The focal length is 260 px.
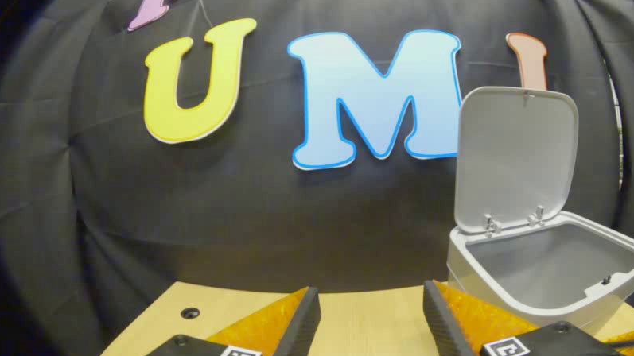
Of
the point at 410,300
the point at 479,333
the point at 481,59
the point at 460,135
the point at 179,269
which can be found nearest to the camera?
the point at 479,333

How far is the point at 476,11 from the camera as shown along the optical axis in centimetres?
47.1

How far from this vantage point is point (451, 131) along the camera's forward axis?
0.508 metres

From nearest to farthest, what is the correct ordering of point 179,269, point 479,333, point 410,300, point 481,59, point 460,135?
point 479,333 < point 460,135 < point 481,59 < point 410,300 < point 179,269

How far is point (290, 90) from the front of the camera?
1.790ft

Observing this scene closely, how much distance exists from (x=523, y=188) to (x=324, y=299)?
60.2 centimetres

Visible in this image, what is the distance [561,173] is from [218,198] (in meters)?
0.732

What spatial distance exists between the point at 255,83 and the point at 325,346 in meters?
0.708

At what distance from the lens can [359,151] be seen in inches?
21.54

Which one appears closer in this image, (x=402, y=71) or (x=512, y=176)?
(x=512, y=176)

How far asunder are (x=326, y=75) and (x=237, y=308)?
0.737m

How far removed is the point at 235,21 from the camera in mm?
539

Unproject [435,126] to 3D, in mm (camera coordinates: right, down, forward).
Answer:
(262, -131, 511)

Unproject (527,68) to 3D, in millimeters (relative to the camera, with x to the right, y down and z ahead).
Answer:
(567, -351, 456)

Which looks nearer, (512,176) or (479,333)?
(479,333)

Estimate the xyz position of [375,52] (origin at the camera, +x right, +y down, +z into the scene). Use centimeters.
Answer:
(12.7, -34.0, 52.1)

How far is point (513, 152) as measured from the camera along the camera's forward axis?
268mm

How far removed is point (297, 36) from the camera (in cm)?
53.8

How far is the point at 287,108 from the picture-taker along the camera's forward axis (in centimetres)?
55.3

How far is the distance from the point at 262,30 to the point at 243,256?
676 millimetres

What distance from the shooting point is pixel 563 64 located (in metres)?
0.431

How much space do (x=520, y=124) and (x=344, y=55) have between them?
1.334 ft
